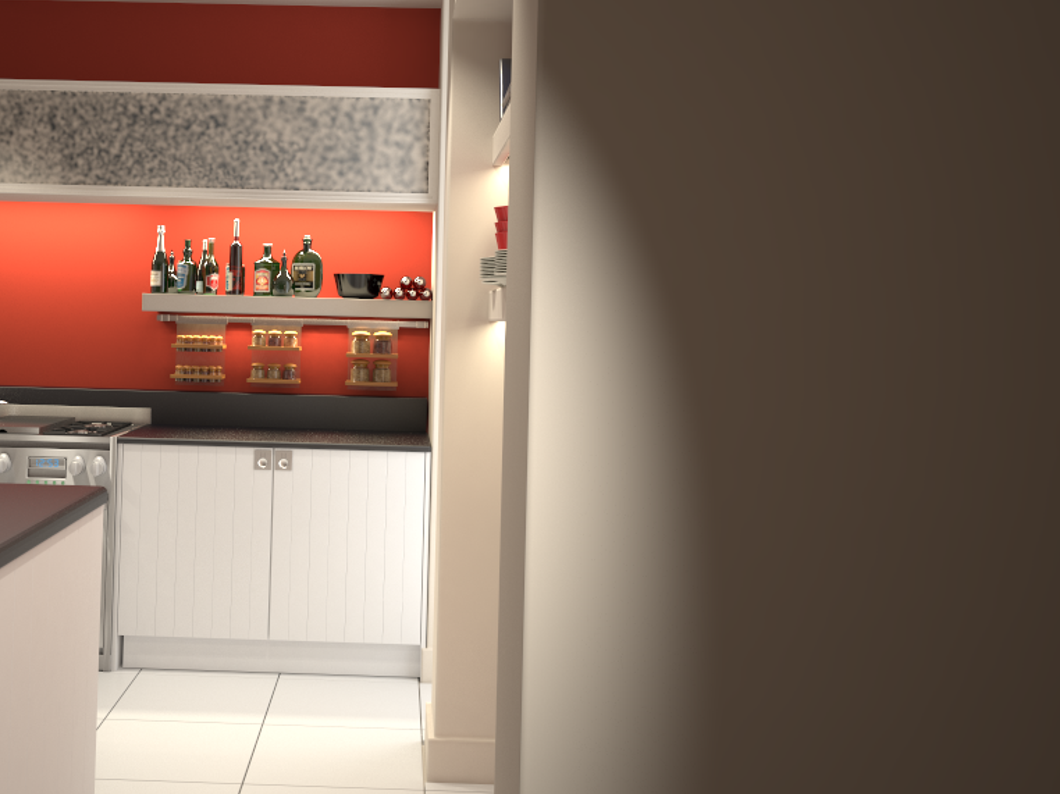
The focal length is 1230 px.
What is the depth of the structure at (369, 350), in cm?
607.6
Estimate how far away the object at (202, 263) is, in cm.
609.2
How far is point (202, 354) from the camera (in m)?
6.028
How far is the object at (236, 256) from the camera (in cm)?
596.3
